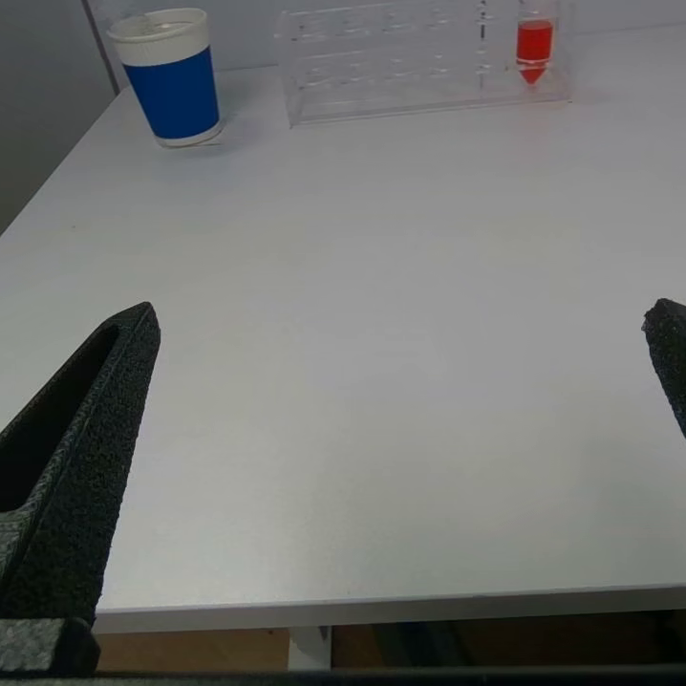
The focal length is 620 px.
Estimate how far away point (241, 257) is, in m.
0.381
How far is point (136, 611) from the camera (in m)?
0.223
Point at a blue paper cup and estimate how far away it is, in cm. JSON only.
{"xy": [160, 39], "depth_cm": 46.0}
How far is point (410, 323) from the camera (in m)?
0.318
